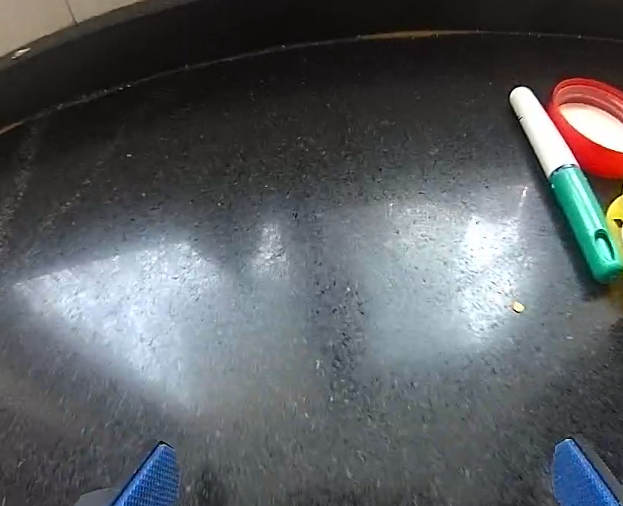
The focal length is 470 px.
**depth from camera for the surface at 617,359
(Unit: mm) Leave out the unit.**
128

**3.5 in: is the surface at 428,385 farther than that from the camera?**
yes

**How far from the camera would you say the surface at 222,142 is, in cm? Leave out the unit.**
19.5

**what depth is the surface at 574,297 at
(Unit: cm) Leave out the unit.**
14.2

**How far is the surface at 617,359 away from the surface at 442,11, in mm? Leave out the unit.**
196

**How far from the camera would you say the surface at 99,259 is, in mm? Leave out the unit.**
169

